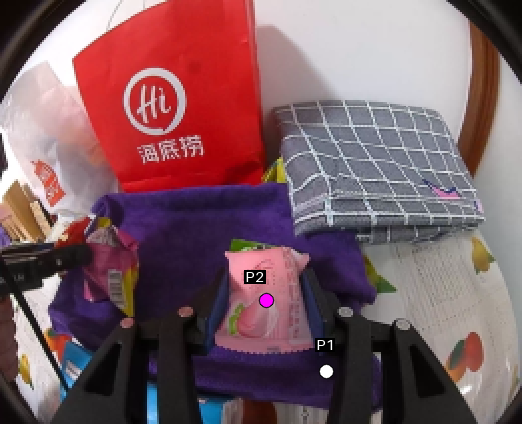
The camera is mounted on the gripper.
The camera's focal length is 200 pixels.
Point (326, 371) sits 10.3 cm from the camera.
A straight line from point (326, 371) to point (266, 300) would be 7.5 cm long.
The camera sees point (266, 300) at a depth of 9.2 cm.
